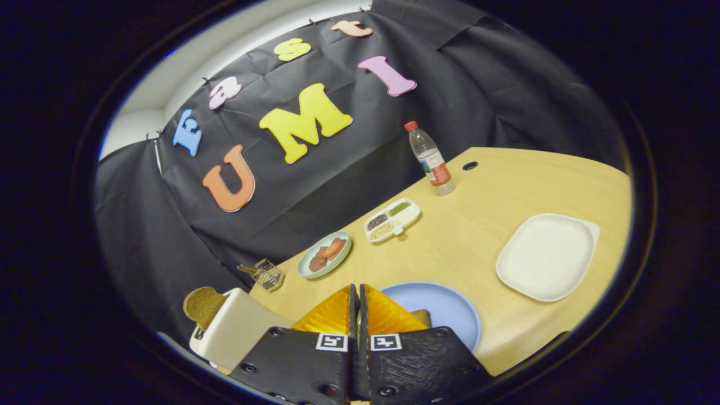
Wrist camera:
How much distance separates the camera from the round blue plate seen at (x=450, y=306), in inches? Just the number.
6.7
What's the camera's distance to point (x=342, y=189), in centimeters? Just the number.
77.3
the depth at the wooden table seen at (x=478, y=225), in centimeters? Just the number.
29.2
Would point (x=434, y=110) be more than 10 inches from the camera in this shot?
yes
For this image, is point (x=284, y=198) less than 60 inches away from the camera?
yes
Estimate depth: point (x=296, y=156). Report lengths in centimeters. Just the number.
72.7
